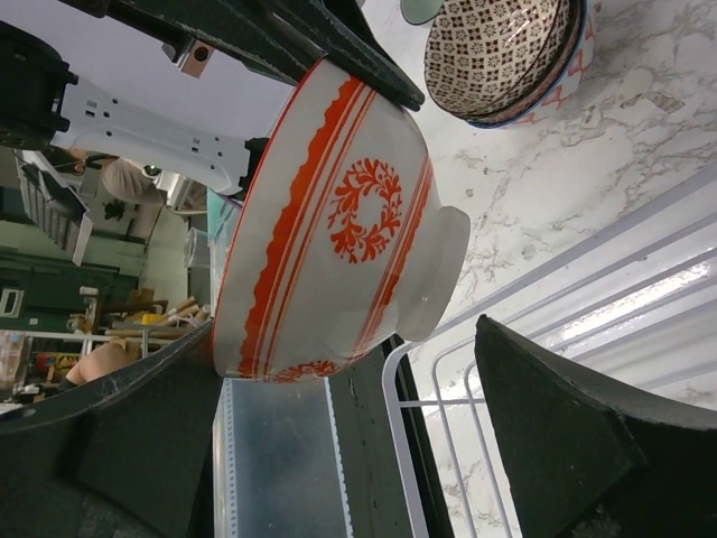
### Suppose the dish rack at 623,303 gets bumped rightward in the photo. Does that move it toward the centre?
no

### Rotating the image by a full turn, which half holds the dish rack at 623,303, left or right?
right

